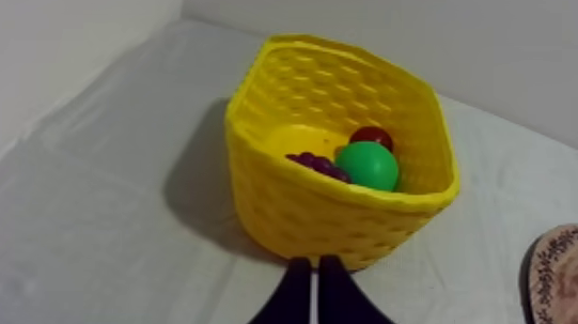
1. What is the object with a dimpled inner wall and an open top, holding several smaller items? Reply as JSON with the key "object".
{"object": "basket"}
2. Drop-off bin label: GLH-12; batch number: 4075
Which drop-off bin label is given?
GLH-12
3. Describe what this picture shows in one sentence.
A yellow basket holding a green round object, a dark red round object and a cluster of purple grapes sits on a pale surface, with the dark tips of a gripper at the bottom edge and part of a patterned round item at the right.
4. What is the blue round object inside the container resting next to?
It's green, not blue; it rests beside purple grapes.
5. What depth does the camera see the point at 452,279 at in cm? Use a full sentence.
Relative to the camera, the point at 452,279 sits at a depth of 31.5 centimeters.
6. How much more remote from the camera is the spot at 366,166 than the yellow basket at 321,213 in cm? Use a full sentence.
The difference in camera distance, the spot at 366,166 minus the yellow basket at 321,213, is 8.6 centimeters.
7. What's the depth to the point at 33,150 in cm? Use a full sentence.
The point at 33,150 lies at roughly 36.3 centimeters from the camera.
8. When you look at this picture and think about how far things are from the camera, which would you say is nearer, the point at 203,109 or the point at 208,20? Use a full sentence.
Of the point at 203,109 and the point at 208,20, the camera is closer to the point at 203,109.
